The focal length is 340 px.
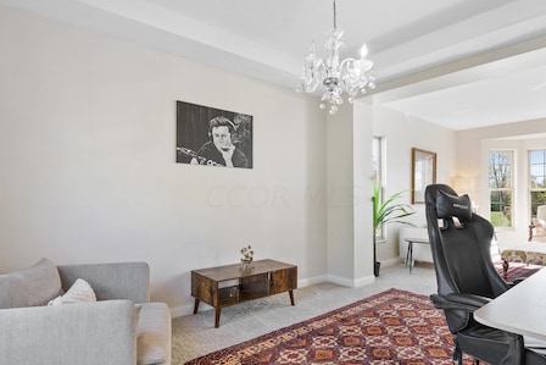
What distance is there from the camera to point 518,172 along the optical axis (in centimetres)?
722

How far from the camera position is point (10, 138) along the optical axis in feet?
8.44

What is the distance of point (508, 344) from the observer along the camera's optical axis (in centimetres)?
142

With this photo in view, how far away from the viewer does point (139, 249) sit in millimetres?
3125

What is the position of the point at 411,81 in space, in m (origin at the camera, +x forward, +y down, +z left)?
(3.76, -1.11, -1.53)

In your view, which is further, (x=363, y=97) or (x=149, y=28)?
(x=363, y=97)

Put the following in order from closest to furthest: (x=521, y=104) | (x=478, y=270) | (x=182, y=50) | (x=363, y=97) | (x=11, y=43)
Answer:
(x=478, y=270) → (x=11, y=43) → (x=182, y=50) → (x=363, y=97) → (x=521, y=104)

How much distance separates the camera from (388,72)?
12.5ft

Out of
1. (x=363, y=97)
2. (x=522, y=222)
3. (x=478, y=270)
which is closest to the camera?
(x=478, y=270)

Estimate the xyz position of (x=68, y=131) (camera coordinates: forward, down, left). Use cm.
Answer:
(281, -41, 163)

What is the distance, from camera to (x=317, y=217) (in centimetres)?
465

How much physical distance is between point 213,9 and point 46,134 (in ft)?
5.53

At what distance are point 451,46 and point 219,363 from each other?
11.0 feet

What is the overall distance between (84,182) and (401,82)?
3367mm

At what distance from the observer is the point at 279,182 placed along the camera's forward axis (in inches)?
166

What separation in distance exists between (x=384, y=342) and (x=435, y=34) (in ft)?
9.38

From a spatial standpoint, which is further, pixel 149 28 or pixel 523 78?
pixel 523 78

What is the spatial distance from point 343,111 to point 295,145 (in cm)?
81

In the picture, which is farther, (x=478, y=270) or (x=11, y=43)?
(x=11, y=43)

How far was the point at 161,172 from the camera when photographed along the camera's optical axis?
328 cm

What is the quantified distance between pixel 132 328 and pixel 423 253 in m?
5.03

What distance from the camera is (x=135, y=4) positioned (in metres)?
2.83

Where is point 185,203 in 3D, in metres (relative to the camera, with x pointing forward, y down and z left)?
(3.44, 0.21, 0.87)
